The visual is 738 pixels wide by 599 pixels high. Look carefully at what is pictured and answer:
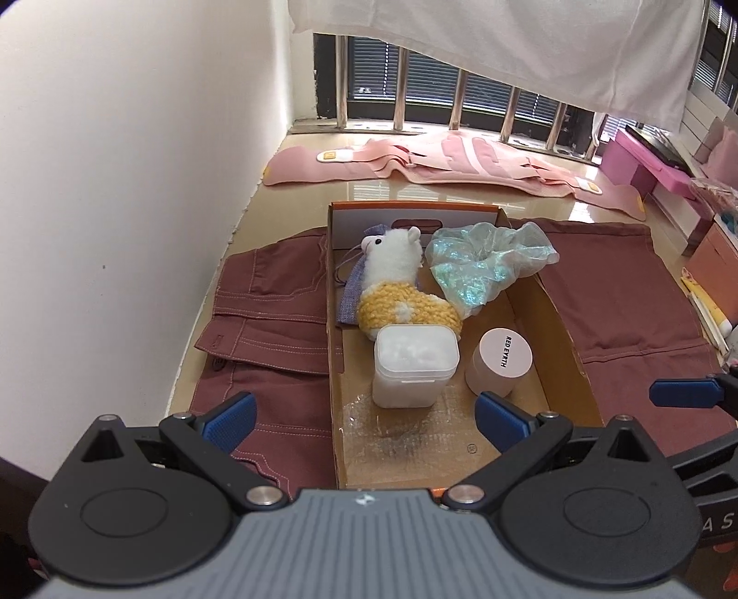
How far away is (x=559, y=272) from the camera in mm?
446

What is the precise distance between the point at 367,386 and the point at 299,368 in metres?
0.07

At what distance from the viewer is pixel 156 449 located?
7.9cm

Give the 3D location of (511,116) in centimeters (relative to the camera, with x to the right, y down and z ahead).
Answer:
(34.2, -45.8, 67.0)

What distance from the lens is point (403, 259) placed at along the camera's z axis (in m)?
0.33

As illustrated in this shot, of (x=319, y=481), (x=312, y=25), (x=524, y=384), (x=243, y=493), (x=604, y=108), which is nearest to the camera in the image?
(x=243, y=493)

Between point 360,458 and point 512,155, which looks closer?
point 360,458

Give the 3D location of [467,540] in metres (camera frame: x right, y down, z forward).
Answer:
(0.017, 0.038, 0.046)

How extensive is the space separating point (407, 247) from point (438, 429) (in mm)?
179

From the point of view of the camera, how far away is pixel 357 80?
0.72m

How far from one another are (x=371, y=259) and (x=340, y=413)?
0.15 meters

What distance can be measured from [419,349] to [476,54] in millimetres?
624

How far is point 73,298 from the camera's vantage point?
0.580 ft

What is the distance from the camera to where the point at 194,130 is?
0.32 meters

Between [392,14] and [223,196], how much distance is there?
45.3cm

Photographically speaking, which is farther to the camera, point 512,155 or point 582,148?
point 582,148

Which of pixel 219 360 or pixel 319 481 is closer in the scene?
pixel 319 481

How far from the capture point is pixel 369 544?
0.05m

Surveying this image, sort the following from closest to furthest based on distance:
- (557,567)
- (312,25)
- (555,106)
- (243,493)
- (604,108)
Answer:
1. (557,567)
2. (243,493)
3. (312,25)
4. (604,108)
5. (555,106)

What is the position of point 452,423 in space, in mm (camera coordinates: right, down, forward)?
(81, 107, 307)

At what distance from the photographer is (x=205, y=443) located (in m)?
0.08

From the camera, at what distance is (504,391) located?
0.998 ft

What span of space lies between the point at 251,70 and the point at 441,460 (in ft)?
2.02
